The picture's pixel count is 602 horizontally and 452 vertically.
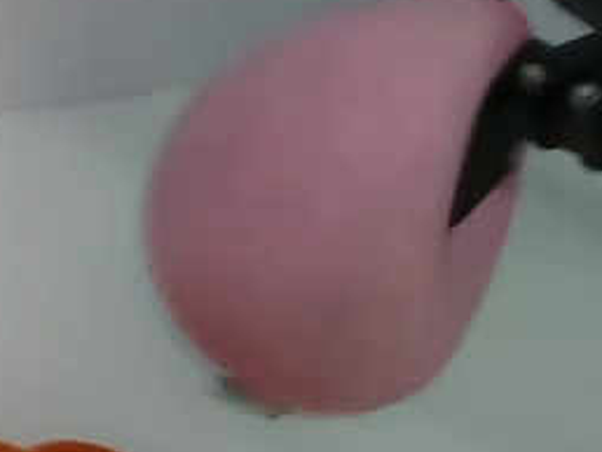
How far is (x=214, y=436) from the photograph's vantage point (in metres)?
0.419

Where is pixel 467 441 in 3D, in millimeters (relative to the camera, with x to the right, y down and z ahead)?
(55, 72, 469)

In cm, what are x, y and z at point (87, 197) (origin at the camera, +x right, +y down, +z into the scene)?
(-8.1, -1.0, 54.7)

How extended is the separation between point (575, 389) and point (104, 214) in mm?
189

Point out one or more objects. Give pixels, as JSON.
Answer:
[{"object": "peach", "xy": [319, 209]}]

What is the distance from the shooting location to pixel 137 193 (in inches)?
22.37

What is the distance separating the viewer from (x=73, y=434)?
0.396 metres

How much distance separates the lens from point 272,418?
438mm

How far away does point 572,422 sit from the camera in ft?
1.668

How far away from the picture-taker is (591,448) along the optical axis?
1.620ft

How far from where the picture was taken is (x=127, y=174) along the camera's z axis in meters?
0.583

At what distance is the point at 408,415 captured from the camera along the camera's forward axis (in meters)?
0.471
